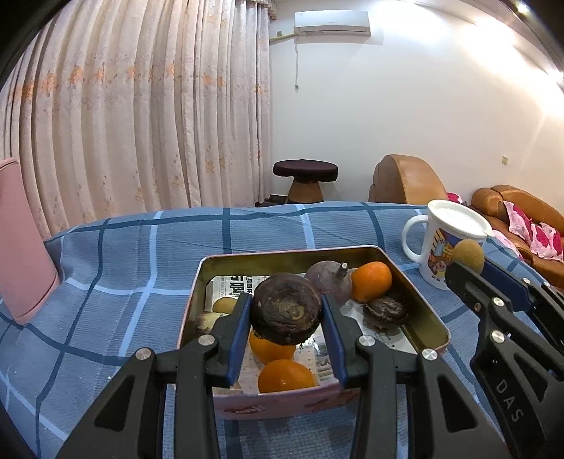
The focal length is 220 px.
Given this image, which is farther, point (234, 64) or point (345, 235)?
point (234, 64)

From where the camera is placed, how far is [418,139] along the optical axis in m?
1.783

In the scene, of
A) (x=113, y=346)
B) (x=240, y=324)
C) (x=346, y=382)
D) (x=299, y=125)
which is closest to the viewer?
(x=346, y=382)

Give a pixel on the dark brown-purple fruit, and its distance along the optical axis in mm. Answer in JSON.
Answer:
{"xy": [286, 309], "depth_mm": 106}

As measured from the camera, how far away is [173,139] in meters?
1.066

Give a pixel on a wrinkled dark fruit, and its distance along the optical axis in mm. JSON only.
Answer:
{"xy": [386, 311], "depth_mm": 173}

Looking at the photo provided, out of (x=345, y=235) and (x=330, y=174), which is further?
(x=330, y=174)

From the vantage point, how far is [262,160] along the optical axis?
7.370 ft

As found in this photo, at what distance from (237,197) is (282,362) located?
6.667 ft

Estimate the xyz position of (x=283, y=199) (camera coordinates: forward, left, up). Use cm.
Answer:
(256.4, 0.2, 52.6)

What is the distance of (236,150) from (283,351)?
1.994 metres

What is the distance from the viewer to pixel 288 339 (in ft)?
0.332

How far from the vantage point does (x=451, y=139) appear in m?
1.608

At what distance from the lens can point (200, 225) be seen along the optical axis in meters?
0.272

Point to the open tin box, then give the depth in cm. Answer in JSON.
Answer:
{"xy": [428, 320], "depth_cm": 14.7}

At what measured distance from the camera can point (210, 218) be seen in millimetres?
279

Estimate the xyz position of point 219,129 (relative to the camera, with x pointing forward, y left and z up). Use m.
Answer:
(1.520, 0.518, 0.918)

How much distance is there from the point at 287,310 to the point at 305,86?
100.80 inches

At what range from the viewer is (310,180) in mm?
1960

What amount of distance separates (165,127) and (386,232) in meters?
1.287

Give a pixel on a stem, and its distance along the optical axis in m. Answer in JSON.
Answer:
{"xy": [344, 268], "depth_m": 0.181}
